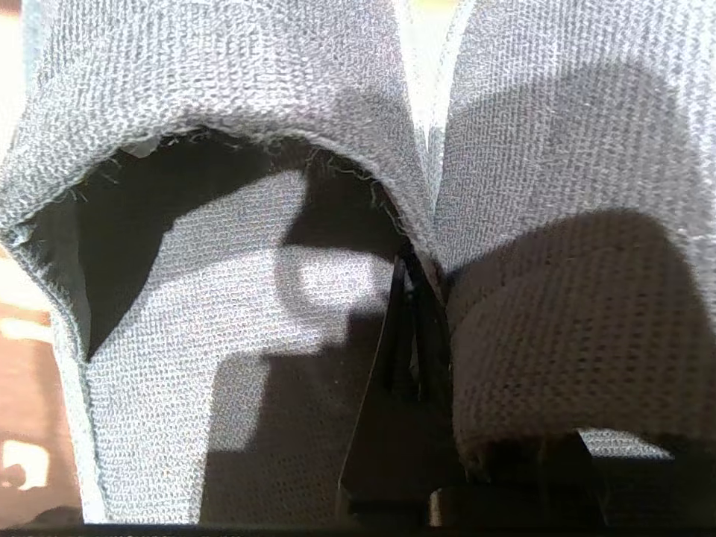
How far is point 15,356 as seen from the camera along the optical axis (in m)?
0.534

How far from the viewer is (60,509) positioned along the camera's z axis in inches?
20.18

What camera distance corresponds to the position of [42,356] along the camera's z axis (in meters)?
0.527

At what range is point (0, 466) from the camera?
54.3 cm

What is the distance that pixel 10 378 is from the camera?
1.759ft

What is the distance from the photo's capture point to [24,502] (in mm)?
540

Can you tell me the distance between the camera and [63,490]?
53.0 cm
